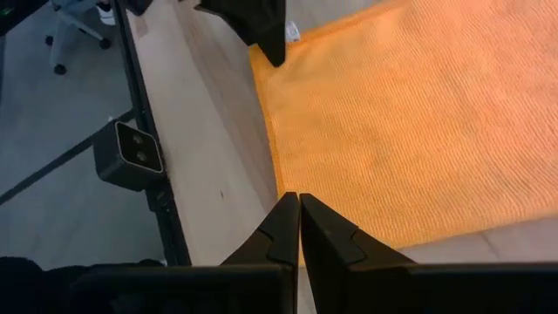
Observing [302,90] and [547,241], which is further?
[302,90]

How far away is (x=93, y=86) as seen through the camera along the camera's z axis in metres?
1.719

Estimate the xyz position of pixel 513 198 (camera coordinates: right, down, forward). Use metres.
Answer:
(0.138, 0.024, 0.163)

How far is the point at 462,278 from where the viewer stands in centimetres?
3.5

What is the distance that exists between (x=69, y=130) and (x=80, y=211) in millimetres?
563

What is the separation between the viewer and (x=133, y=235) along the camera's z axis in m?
1.216

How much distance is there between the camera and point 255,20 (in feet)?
0.699

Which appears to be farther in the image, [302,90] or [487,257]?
[302,90]

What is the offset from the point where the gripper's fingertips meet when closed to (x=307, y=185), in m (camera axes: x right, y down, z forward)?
(0.012, 0.002, 0.099)

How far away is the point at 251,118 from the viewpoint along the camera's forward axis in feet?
0.811

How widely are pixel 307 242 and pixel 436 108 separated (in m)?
0.160

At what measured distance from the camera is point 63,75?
188.7 cm

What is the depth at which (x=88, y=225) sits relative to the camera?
1.326 metres

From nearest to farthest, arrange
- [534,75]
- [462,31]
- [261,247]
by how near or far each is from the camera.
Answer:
1. [261,247]
2. [534,75]
3. [462,31]

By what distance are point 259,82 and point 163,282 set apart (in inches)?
9.31

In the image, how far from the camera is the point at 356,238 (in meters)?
0.070

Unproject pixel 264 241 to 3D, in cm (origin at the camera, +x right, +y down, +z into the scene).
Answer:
(-0.3, 2.0, 6.7)

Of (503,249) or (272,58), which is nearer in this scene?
(503,249)

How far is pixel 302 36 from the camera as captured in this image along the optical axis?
25.9 cm

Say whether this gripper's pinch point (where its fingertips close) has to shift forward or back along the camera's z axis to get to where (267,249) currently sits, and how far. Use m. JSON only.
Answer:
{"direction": "back", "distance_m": 0.046}

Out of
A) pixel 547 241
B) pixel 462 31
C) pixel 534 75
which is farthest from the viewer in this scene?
pixel 462 31

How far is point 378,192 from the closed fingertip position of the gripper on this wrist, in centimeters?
9.9

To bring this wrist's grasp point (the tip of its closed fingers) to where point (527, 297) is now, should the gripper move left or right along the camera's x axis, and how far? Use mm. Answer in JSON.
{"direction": "right", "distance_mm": 21}

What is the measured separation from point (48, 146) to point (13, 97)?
2.368 ft

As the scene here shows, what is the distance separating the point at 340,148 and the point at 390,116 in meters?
0.043

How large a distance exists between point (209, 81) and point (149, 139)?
0.081 m

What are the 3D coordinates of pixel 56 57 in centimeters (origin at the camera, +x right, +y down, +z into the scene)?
(-154.5, -70.2, 197.0)
